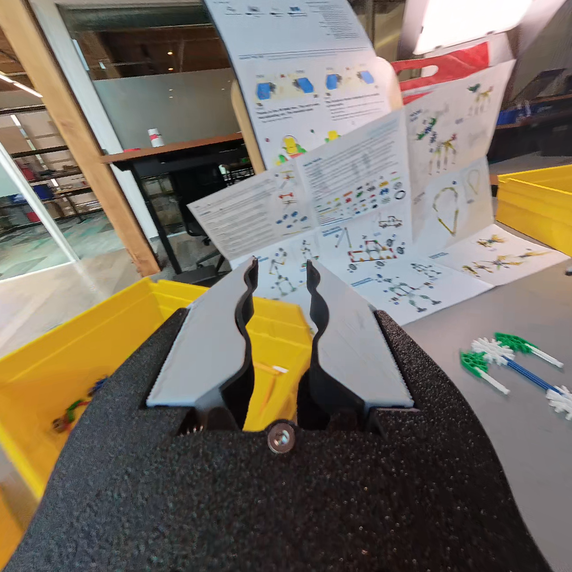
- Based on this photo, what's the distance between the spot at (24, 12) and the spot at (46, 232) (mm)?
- About 4723 millimetres, straight-line.
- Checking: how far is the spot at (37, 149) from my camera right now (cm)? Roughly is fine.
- Roughly 455 centimetres.
